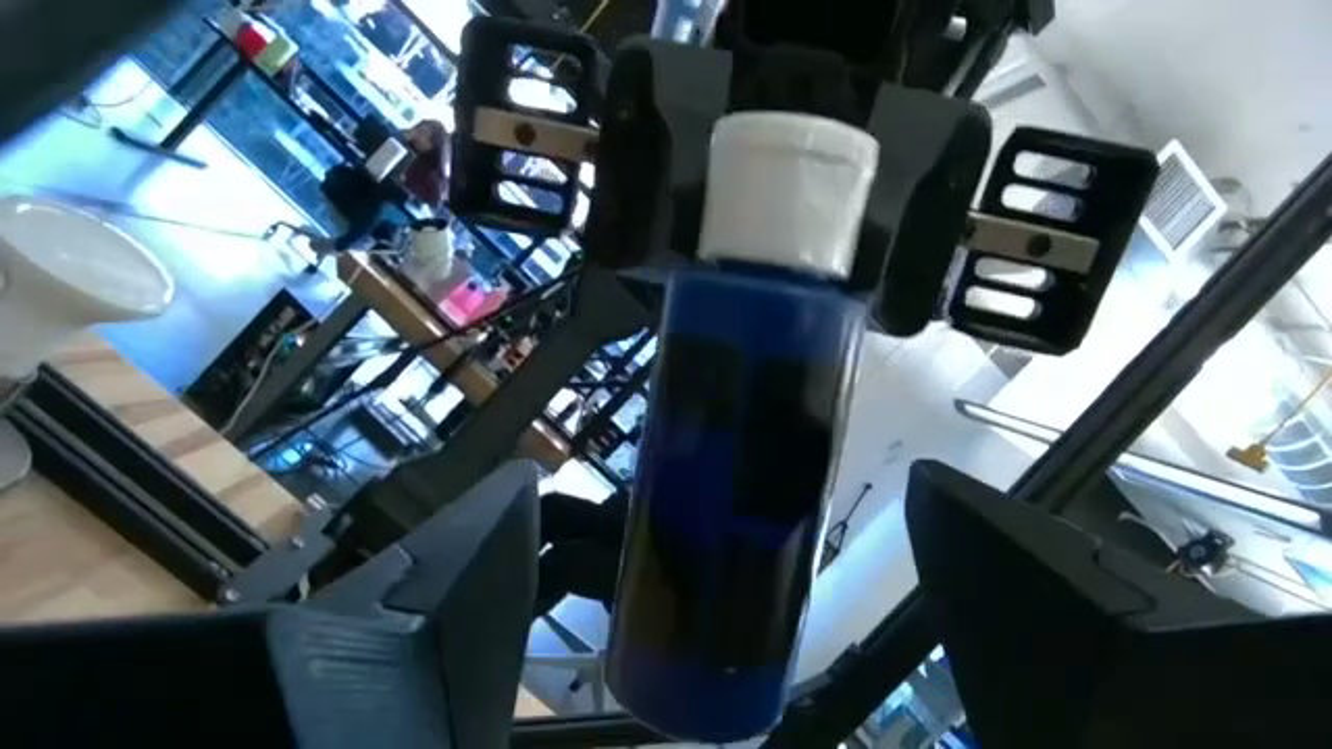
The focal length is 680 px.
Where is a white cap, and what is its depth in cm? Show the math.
Pixel: (793, 163)
Opposite edges: (707, 179), (864, 202)
Span in pixels = √((864 - 707)² + (202 - 179)²) = 159 px
Physical span ≈ 2.4 cm
Distance = focal length · physical span / span in pixels = 680 · 2.4 / 159 = 10.3 cm
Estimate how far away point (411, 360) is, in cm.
283.8
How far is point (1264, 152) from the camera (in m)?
2.312
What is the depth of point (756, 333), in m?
0.102
